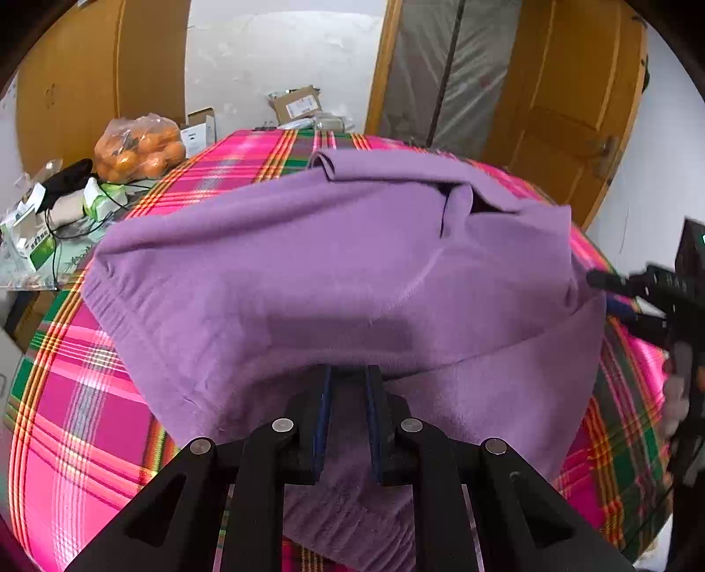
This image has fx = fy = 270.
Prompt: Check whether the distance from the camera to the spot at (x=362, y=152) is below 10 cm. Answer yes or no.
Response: No

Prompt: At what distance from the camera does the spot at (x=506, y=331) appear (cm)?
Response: 16.1 cm

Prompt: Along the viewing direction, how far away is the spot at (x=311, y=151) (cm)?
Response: 39.1 cm

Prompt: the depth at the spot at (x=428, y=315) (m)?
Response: 0.158 m

